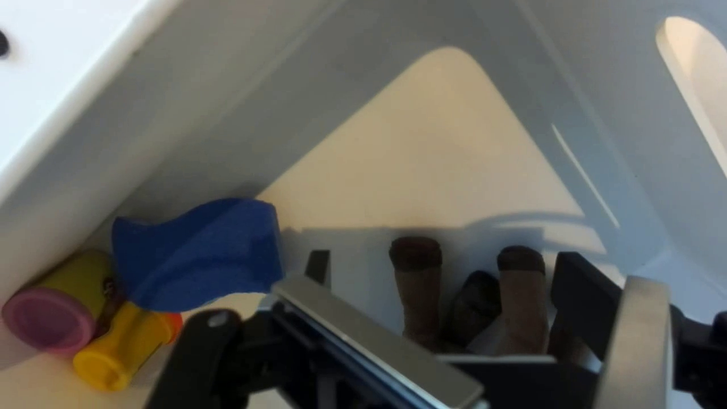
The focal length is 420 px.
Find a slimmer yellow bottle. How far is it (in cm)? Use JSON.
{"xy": [122, 343], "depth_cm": 28.2}
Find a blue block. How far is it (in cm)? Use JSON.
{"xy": [199, 256], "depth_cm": 29.5}
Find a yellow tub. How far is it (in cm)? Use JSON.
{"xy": [51, 318], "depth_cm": 26.1}
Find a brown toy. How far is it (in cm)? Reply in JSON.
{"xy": [417, 301], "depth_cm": 26.8}
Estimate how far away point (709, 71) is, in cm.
23.5
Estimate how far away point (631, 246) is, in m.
0.283
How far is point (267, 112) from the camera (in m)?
0.260
